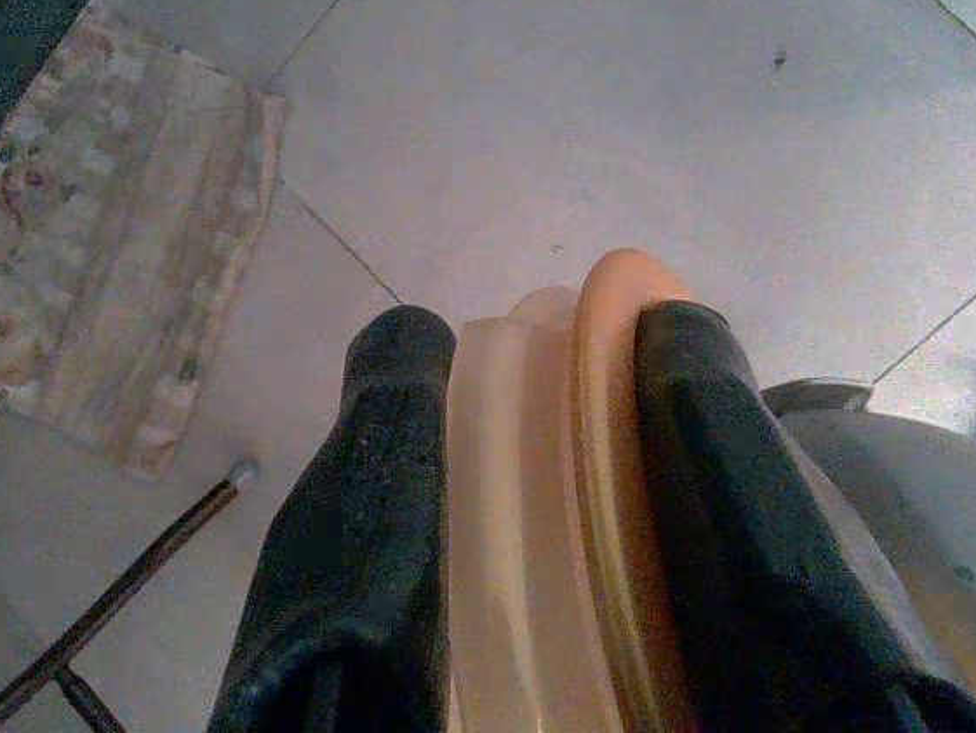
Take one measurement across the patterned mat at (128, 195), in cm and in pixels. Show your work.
Physical span ≈ 38.5 cm
Endpoints: (16, 410), (200, 58)
Apparent span = √((200 − 16)² + (410 − 58)²) = 397 px
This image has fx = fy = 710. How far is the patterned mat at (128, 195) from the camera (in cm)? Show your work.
Distance from the camera = focal length × physical span ÷ apparent span = 710 × 38.5 ÷ 397 = 68.9 cm
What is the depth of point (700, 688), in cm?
6.0
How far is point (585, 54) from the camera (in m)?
0.610
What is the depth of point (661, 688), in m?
0.061
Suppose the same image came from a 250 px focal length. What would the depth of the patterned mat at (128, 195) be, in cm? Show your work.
Distance from the camera = focal length × physical span ÷ apparent span = 250 × 38.5 ÷ 397 = 24.2 cm
